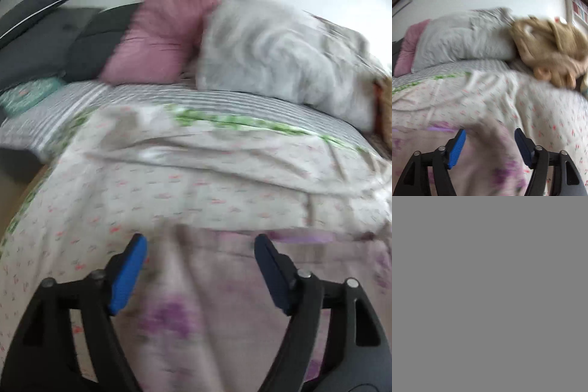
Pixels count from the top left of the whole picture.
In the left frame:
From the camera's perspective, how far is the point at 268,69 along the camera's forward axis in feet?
1.445

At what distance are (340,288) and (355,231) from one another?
0.249 m

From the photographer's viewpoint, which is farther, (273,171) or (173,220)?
(273,171)

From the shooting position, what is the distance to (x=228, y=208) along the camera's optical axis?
262 millimetres

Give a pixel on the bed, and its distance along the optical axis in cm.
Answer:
[177, 187], 28.3 cm

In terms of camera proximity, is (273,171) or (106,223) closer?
(106,223)

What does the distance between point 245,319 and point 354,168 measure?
15.93 inches

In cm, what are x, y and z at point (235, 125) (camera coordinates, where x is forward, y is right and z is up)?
(31.6, 7.2, 12.9)

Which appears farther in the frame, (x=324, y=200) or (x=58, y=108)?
(x=58, y=108)

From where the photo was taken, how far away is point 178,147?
0.979 feet

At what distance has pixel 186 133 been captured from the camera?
29.6 cm

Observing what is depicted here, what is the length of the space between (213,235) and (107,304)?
139mm

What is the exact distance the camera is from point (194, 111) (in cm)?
35.0

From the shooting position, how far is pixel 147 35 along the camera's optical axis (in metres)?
0.554

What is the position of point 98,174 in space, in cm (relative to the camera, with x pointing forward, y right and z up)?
(30.2, -17.6, 3.7)

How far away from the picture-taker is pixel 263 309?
0.470 feet

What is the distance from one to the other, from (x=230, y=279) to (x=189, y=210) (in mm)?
121

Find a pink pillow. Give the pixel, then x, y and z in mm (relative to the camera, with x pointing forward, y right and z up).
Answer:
(159, 42), at (561, -155, 627)

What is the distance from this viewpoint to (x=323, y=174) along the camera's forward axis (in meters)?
0.296
